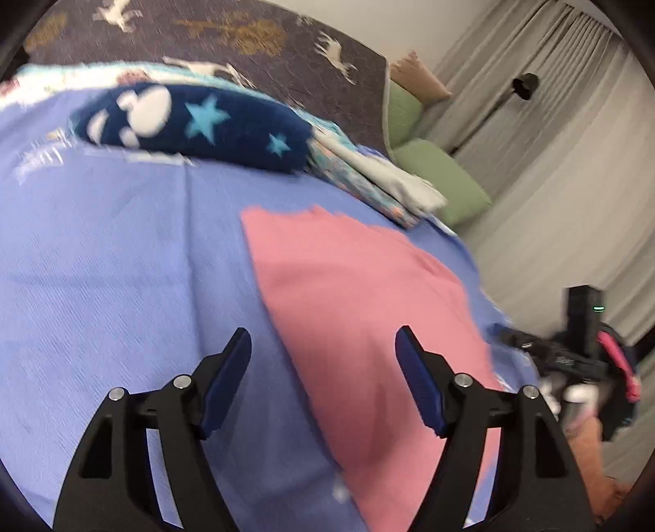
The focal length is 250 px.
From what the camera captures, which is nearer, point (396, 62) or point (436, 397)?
point (436, 397)

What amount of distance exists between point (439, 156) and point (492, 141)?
13.37 inches

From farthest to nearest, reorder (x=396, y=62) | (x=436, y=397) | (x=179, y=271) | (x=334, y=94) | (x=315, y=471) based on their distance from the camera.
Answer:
(x=396, y=62) > (x=334, y=94) > (x=179, y=271) > (x=315, y=471) > (x=436, y=397)

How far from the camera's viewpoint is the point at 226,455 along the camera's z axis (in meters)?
0.086

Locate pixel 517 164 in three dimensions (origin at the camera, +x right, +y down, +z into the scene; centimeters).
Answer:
(97.9, -51.3, 92.3)

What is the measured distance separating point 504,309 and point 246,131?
1.338 metres

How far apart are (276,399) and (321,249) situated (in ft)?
0.427

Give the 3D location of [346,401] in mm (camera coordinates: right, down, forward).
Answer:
(13, 80, 132)

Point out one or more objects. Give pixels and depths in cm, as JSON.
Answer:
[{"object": "blue cover", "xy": [123, 254], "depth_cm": 11.8}, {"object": "pink garment", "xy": [360, 311], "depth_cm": 18.1}]

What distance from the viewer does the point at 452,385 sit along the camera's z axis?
0.230 feet

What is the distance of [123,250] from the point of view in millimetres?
120

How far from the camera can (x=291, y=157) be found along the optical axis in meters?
0.286

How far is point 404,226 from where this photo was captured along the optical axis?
0.352 m

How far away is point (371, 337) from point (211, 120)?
0.922 feet

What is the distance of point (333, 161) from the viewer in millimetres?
361

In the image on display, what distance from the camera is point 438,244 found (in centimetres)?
45.0

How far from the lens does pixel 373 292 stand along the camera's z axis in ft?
0.671
